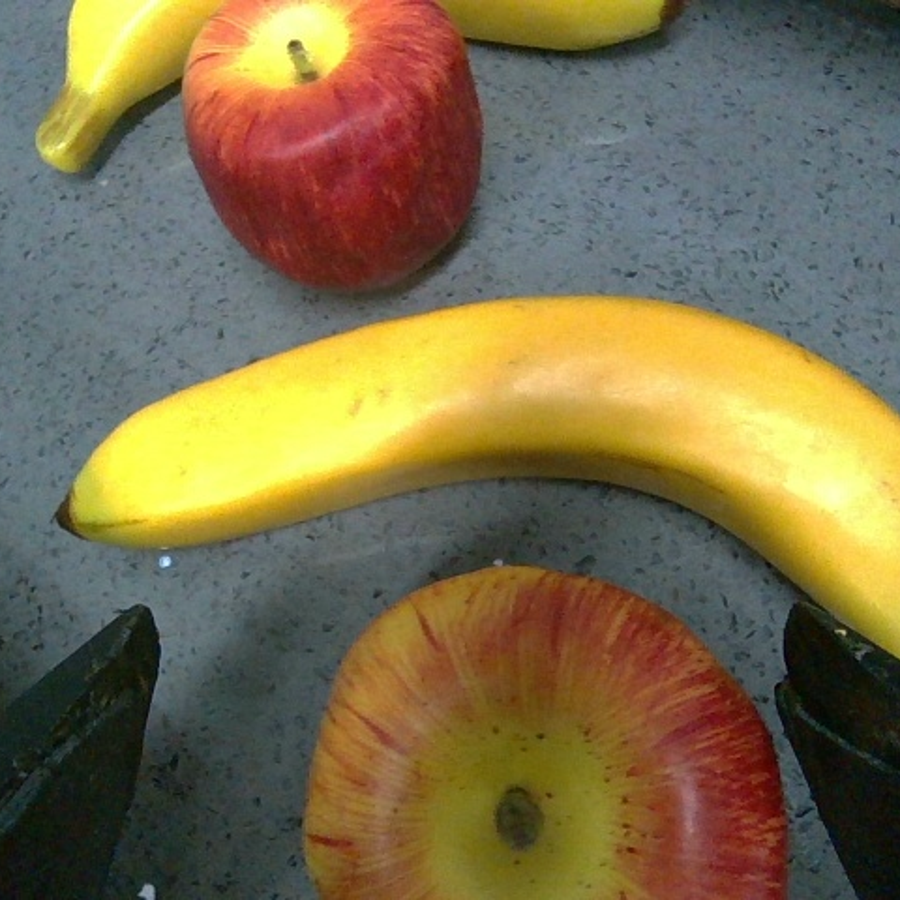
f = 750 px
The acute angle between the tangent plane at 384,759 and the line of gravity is 75 deg.
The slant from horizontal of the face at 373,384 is 14 deg.
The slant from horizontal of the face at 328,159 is 54 deg.
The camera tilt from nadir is 24 deg.
